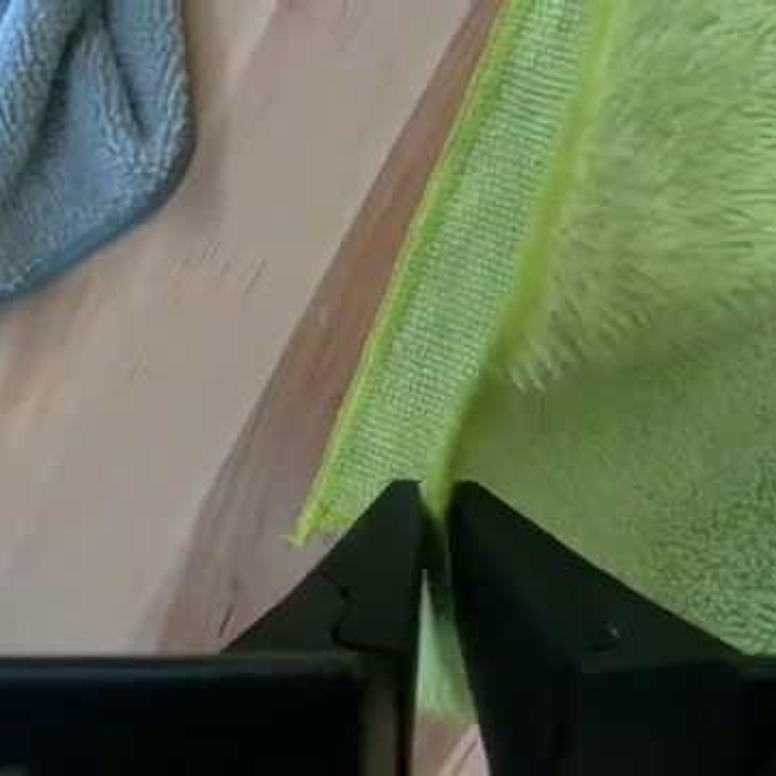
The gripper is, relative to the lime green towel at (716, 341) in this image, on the left.
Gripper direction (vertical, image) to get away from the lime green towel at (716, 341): down.
